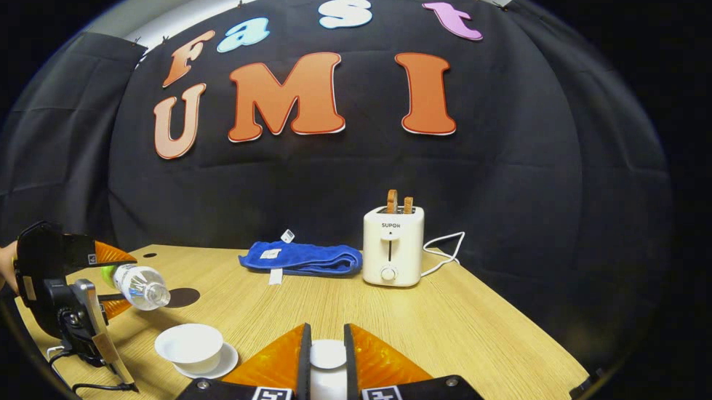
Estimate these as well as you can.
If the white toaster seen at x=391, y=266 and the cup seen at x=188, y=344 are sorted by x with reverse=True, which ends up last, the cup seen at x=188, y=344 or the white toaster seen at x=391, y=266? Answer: The cup
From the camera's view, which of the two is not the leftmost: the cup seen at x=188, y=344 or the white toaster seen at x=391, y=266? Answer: The white toaster
